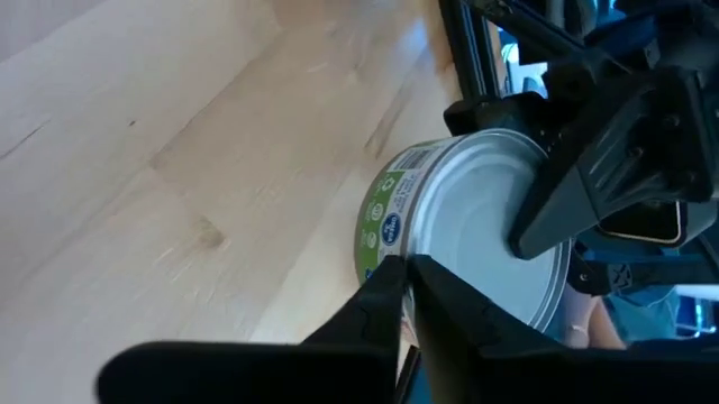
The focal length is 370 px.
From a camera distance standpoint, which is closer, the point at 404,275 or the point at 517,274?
the point at 404,275

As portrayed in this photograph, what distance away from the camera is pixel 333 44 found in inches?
8.40

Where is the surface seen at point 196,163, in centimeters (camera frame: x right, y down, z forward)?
(-6.8, -1.7, 14.7)

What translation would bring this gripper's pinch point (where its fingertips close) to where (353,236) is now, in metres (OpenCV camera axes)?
(-0.017, 0.001, 0.137)

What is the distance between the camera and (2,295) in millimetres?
101

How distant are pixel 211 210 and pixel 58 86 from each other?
66mm

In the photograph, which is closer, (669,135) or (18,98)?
(18,98)

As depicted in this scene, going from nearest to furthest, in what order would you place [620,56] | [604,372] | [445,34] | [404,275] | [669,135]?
[604,372] → [404,275] → [669,135] → [620,56] → [445,34]

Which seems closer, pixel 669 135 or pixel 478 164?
pixel 478 164

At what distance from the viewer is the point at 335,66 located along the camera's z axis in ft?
0.709

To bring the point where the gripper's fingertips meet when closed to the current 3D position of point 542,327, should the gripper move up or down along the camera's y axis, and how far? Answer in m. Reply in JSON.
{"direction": "down", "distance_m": 0.029}

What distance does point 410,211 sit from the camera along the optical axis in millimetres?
103

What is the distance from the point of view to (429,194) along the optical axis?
10.5 cm

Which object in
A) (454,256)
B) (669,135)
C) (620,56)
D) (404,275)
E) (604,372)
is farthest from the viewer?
(620,56)

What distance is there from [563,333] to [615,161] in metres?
0.355

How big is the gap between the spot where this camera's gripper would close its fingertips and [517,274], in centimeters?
5.4

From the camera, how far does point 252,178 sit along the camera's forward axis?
17.2cm

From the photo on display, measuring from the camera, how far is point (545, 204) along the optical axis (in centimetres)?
13.3

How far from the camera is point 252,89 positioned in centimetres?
16.7

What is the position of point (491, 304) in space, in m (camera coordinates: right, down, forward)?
(0.026, 0.020, 0.073)

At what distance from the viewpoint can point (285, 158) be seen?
18.9cm

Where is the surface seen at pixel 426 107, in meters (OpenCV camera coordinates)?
(0.057, -0.089, 0.328)

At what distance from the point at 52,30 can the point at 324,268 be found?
16.3cm

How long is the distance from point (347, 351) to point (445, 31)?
0.374m

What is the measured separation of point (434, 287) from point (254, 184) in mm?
118

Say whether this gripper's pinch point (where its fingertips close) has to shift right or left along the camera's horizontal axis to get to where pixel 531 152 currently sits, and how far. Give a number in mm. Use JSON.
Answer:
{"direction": "right", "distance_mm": 53}
